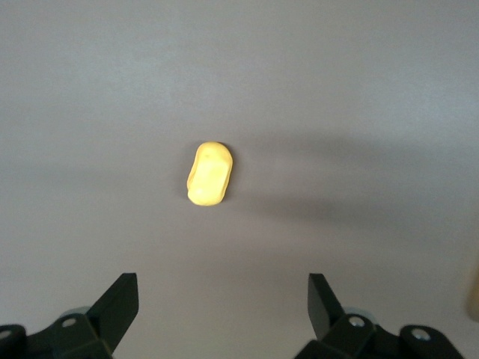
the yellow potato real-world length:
8.6 centimetres.
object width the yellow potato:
5.0 centimetres.
